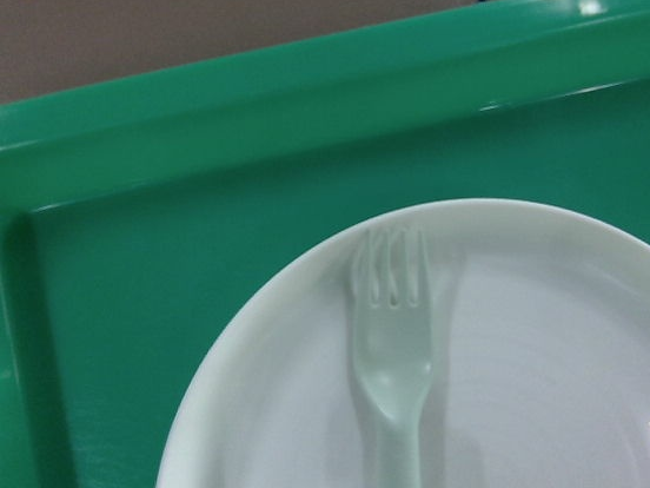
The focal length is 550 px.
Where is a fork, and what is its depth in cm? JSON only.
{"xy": [391, 354], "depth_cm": 16.6}
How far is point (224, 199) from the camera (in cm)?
17.8
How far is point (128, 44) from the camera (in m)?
0.185
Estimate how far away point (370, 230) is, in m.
0.160
